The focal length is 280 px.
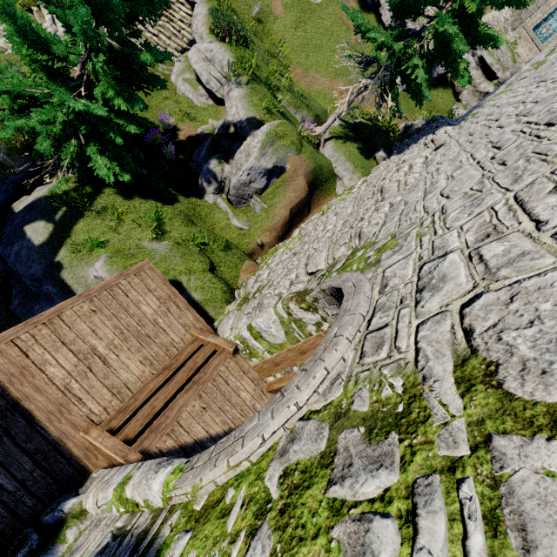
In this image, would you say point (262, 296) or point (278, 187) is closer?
point (262, 296)

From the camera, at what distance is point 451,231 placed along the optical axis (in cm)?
285

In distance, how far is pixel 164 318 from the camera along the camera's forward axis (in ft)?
19.6

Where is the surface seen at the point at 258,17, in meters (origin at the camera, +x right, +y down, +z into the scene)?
(-1.13, -15.00, 16.03)

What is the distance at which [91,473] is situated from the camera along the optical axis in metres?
4.12

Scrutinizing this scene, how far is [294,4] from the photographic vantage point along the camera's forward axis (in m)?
16.5

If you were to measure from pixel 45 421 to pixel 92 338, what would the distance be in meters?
1.35

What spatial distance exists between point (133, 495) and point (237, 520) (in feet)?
5.25

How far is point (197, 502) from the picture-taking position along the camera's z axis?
6.75ft

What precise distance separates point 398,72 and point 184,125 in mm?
8849

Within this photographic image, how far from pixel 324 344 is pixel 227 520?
1.37 m

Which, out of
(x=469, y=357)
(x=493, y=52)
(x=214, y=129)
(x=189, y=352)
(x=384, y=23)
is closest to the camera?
(x=469, y=357)

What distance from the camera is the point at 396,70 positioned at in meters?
10.9

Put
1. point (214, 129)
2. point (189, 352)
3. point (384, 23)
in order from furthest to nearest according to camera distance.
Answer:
point (384, 23) > point (214, 129) > point (189, 352)

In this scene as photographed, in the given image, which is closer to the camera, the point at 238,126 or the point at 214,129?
the point at 238,126

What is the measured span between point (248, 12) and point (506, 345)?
21.3 m

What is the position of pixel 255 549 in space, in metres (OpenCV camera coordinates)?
(-0.11, 1.32, 1.35)

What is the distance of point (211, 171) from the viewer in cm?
942

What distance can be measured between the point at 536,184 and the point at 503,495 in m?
2.61

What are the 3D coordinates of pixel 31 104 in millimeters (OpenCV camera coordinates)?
(-6634, -4668, 7488)

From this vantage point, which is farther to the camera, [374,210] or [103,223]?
[103,223]

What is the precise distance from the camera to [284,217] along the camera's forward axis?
9.83m

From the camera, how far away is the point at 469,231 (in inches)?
100
